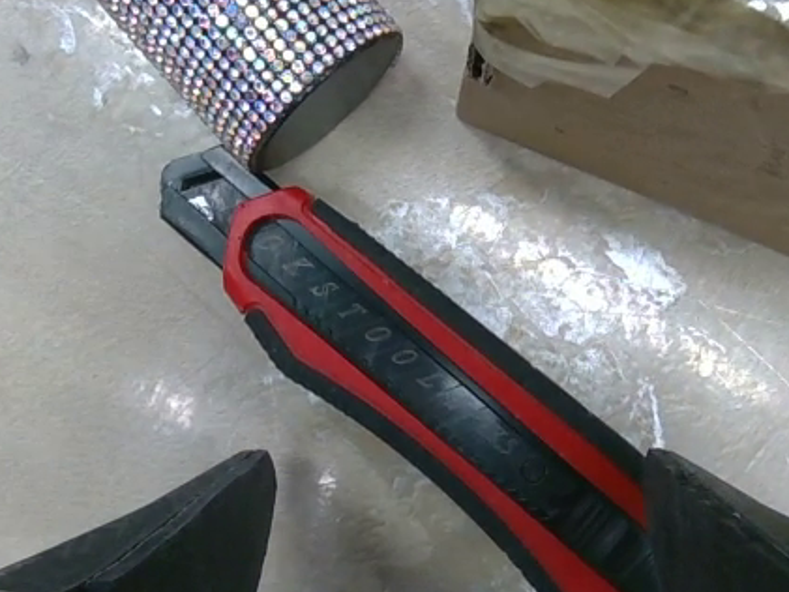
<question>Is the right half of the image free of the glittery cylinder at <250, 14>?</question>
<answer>yes</answer>
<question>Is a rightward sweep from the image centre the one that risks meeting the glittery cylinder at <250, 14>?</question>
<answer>no</answer>
